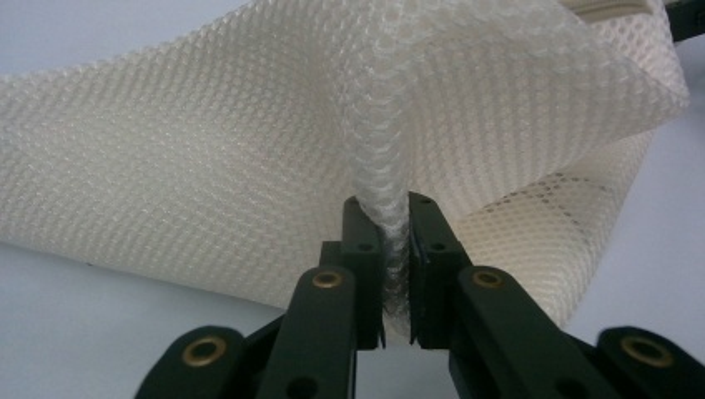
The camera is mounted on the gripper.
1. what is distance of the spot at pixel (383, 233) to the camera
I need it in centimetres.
9 centimeters
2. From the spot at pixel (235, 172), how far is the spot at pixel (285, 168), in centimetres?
2 centimeters
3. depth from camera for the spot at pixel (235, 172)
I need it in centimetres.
14 centimeters
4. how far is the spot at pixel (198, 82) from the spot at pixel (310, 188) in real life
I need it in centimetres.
6 centimeters
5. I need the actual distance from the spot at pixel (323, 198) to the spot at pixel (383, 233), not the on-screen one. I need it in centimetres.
5 centimeters
